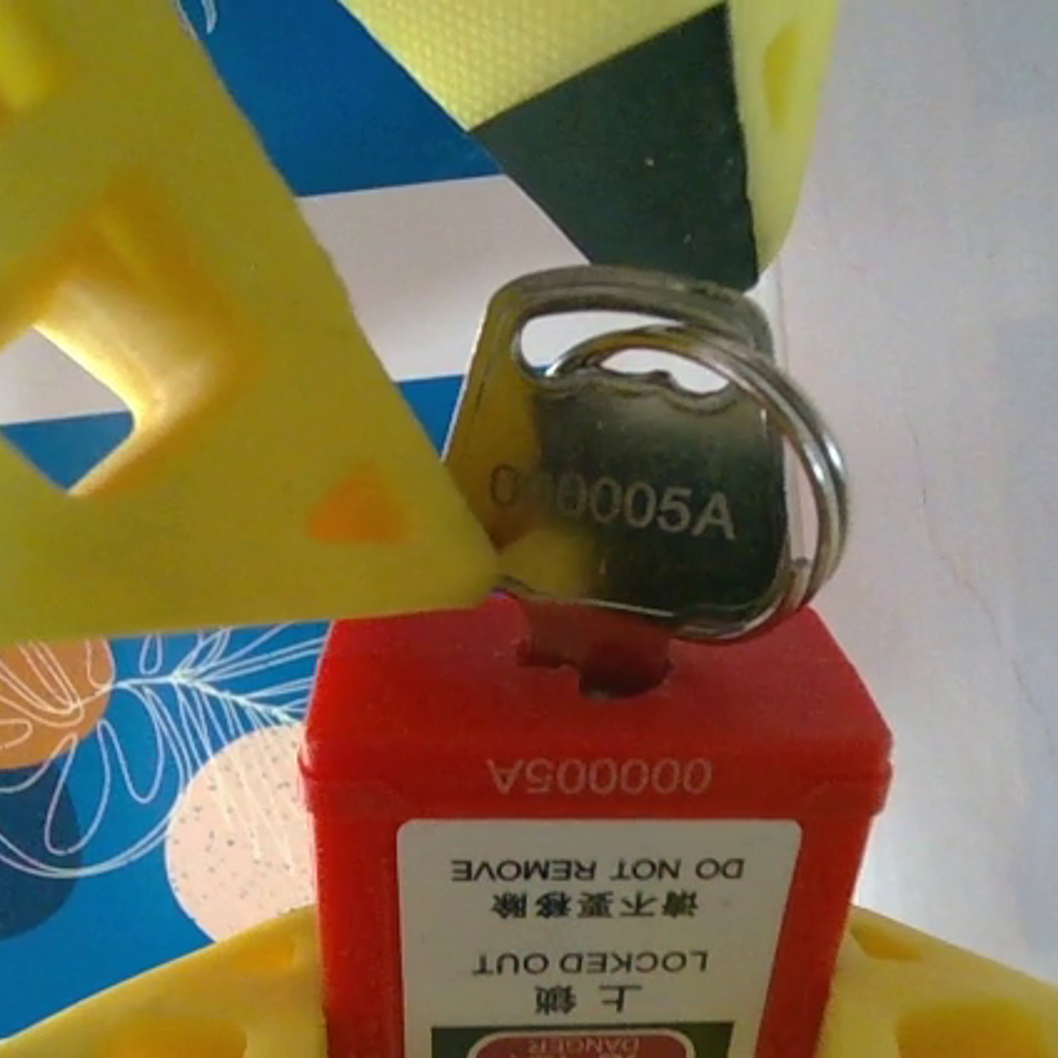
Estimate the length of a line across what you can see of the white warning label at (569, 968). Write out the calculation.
True span ≈ 2.6 cm
Edges: (402, 968), (772, 968)
Apparent span = 772 - 402 = 370 px
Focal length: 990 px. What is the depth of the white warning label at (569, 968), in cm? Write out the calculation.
Depth = focal length · true span / apparent span = 990 · 2.6 / 370 = 7.0 cm
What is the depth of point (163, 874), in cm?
66.3
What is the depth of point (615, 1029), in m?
0.071
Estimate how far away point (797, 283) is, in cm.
56.9
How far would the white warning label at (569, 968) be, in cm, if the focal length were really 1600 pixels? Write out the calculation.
Depth = focal length · true span / apparent span = 1600 · 2.6 / 370 = 11.2 cm
